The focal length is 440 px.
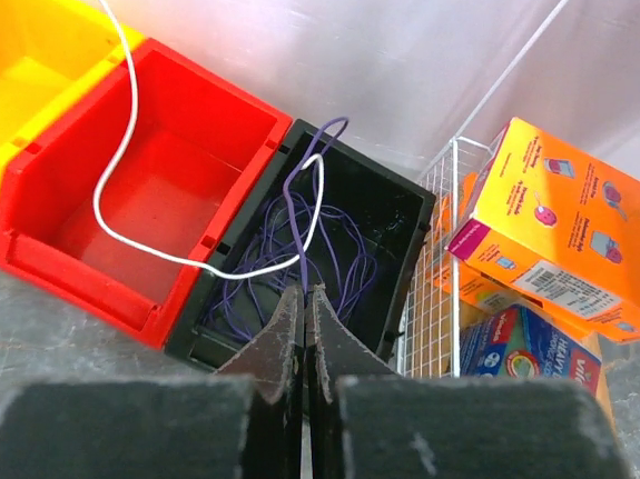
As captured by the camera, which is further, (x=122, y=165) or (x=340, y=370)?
(x=122, y=165)

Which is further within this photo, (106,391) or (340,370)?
(340,370)

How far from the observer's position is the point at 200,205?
0.346 metres

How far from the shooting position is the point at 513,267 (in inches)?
10.70

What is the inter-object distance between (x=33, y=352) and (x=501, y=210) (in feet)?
0.986

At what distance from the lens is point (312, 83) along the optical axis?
15.16 inches

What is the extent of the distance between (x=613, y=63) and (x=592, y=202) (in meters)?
0.151

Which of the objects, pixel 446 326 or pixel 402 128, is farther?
pixel 402 128

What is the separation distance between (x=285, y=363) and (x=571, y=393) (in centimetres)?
5.6

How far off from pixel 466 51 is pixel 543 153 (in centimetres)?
11.3

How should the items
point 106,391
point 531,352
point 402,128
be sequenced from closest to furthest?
1. point 106,391
2. point 531,352
3. point 402,128

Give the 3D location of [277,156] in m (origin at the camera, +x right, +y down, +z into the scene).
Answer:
(-0.029, -0.057, 0.298)

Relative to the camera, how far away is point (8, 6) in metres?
0.312

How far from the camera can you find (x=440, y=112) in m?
0.407

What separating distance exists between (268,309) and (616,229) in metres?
0.236

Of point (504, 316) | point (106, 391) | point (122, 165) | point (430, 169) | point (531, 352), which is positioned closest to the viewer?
point (106, 391)

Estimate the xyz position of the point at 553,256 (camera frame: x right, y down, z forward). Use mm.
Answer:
(137, 10, 256)

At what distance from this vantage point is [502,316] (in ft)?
1.029

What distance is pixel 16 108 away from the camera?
334mm

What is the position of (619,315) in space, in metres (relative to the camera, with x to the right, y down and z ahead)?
(0.178, 0.045, 0.259)

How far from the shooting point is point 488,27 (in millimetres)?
333

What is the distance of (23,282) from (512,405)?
32.5 centimetres

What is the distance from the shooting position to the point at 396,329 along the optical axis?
265 mm
